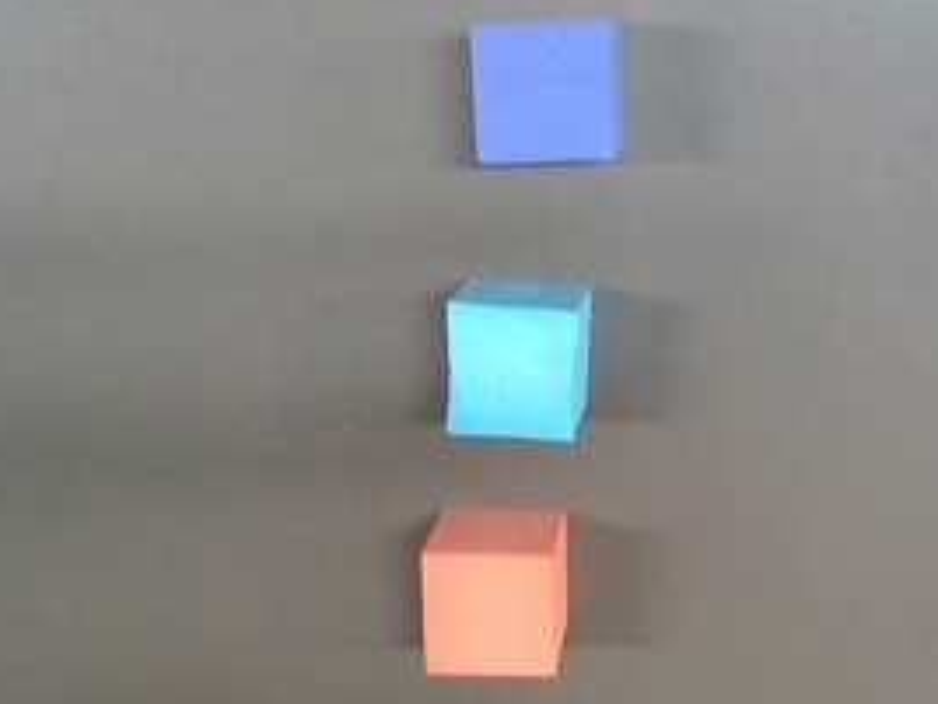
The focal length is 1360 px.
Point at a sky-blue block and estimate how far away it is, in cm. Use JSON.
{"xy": [516, 330], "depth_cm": 60.6}
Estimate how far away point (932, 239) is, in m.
0.642
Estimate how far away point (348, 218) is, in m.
0.655
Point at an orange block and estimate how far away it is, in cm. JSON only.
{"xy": [491, 562], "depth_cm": 62.6}
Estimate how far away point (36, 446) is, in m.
0.685
